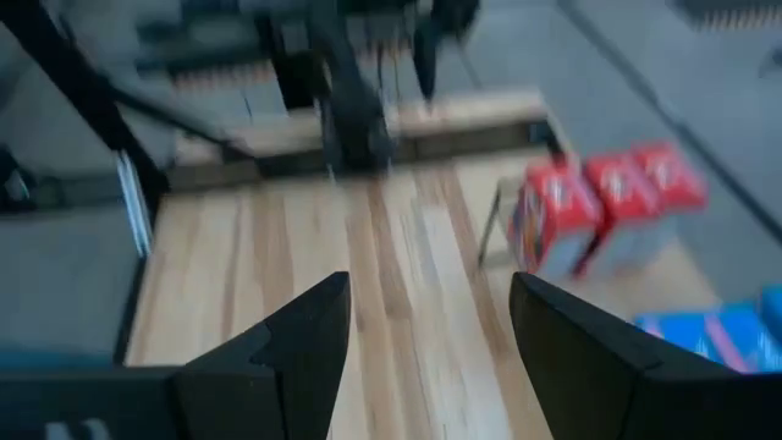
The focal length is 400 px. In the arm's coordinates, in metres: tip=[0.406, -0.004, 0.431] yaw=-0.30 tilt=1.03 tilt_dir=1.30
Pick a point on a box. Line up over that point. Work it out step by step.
Box: at (552, 226)
Where the gripper would land: below the image
Gap right in the image ≈ 0.122 m
Gap up in the image ≈ 0.162 m
Image right, in the arm's axes = (cos(yaw), sin(yaw)) = (cos(-0.30), sin(-0.30)) = (0.955, -0.296)
Image up, in the arm's axes = (-sin(yaw), cos(yaw)) = (0.296, 0.955)
Move = gap right * image right + gap up * image up = 0.122 * (0.955, -0.296) + 0.162 * (0.296, 0.955) = (0.164, 0.119) m
New position = tip + move = (0.406, -0.004) + (0.164, 0.119) = (0.570, 0.115) m
Distance to move = sqrt(0.164^2 + 0.119^2) = 0.203 m
Lined up to begin with (within 0.02 m)? 0.203 >= 0.02, so no
